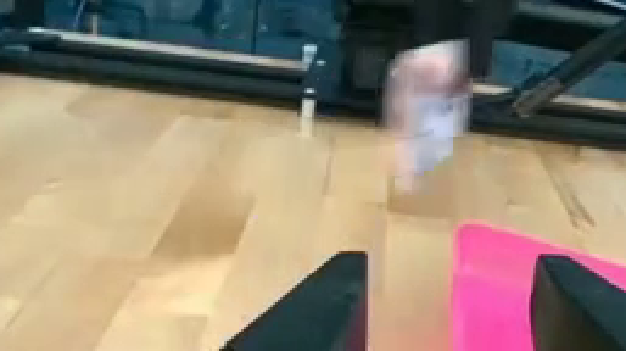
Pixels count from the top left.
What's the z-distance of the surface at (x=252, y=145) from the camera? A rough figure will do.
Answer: I'd estimate 67 cm.
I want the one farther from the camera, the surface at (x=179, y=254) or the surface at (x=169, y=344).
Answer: Looks like the surface at (x=179, y=254).
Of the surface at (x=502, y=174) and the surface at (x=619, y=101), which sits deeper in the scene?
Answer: The surface at (x=619, y=101).
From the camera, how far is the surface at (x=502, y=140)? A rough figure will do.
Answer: 75 cm or so.
